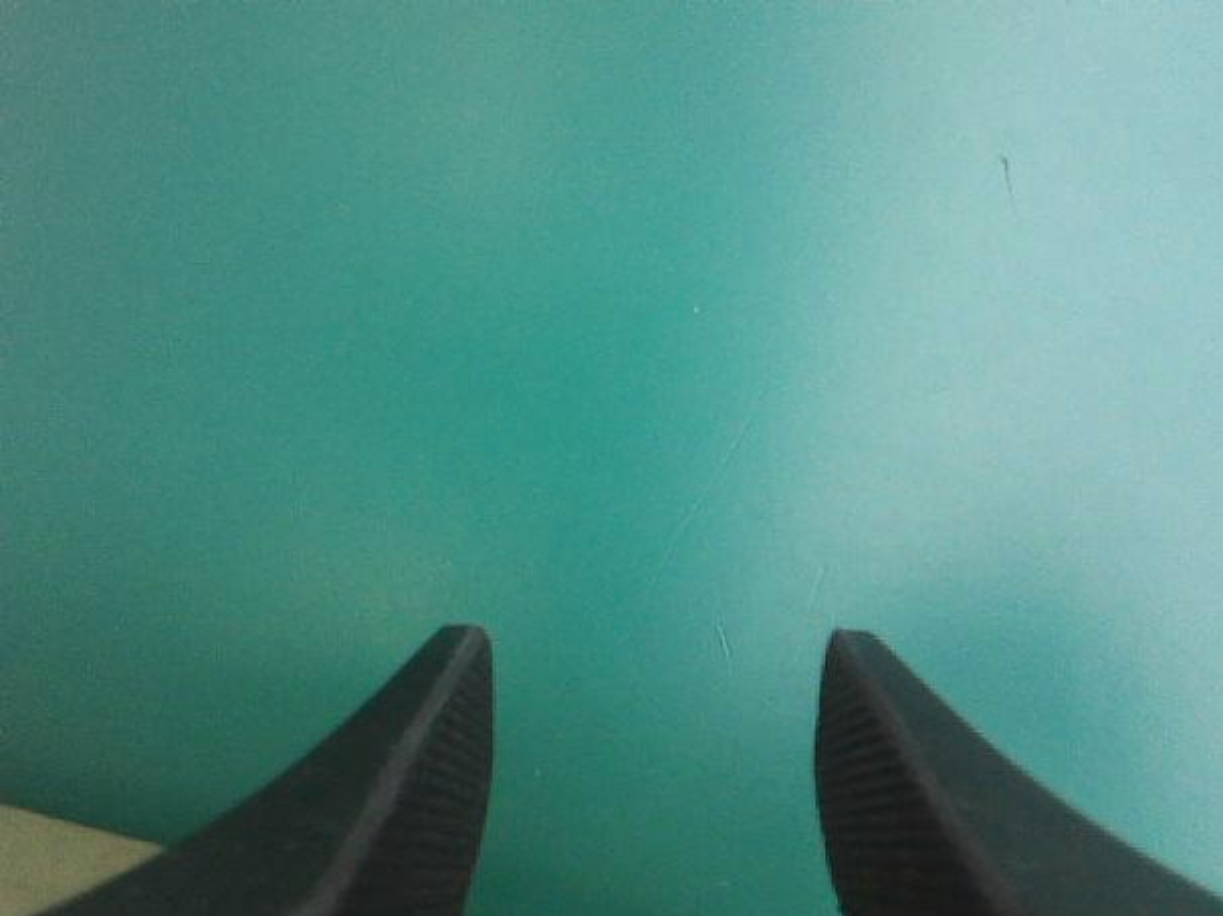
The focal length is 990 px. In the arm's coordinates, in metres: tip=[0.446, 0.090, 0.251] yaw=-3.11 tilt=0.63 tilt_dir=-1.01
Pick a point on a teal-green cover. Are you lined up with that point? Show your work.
Teal-green cover: pixel (608, 303)
Where the gripper would land if lowered vertically: (853, 652)
Offset right in the image ≈ -0.075 m
Offset up in the image ≈ 0.106 m
Image right, in the arm's axes = (cos(yaw), sin(yaw)) = (cos(-3.11), sin(-3.11)) = (-1.000, -0.032)
Image up, in the arm's axes = (-sin(yaw), cos(yaw)) = (0.032, -1.000)
Move = offset right × image right + offset up × image up = -0.075 × (-1.000, -0.032) + 0.106 × (0.032, -1.000) = (0.078, -0.104) m
Goal = tip + move = (0.446, 0.090) + (0.078, -0.104) = (0.524, -0.014) m
Distance to move = √(0.078² + (-0.104)²) = 0.130 m
Lined up (within 0.02 m)? 0.130 ≥ 0.02, so no
